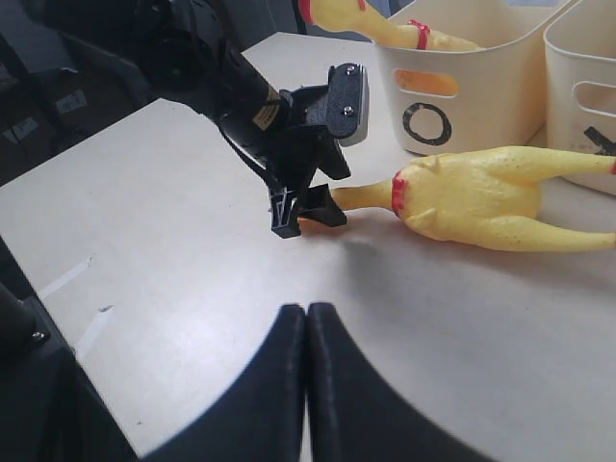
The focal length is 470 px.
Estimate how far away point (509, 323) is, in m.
0.381
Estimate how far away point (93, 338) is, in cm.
49.7
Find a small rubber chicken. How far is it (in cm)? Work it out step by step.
Pixel: (477, 197)
Opposite edges: (474, 152), (474, 244)
Size in pixels = 244 - 152 = 92 px
Actual size ≈ 8.5 cm
Distance = focal length * actual size / size in pixels = 470 * 8.5 / 92 = 43.4 cm
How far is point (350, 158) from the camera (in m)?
0.630
